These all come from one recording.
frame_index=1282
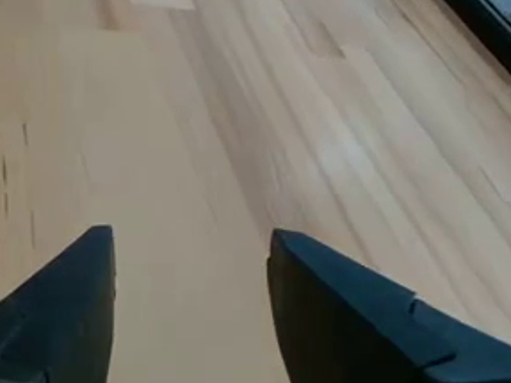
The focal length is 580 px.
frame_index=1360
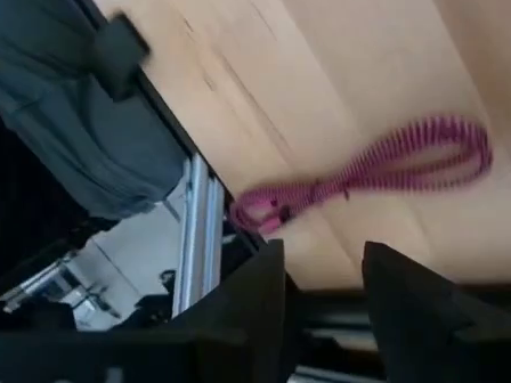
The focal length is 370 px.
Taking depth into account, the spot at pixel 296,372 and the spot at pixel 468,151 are 175 mm apart.
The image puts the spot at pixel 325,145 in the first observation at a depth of 312 mm.
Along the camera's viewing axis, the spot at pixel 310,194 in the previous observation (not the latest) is 283 mm out.
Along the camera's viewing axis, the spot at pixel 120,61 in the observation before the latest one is 279 mm out.
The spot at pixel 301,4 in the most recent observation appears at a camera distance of 133 mm.
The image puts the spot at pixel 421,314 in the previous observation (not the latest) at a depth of 78 mm.
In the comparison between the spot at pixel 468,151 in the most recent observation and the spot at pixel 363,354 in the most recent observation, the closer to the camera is the spot at pixel 468,151 in the most recent observation.
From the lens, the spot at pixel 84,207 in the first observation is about 218 mm away.
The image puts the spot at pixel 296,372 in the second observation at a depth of 231 mm.
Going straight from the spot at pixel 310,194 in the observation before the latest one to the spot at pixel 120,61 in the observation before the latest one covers 113 mm.
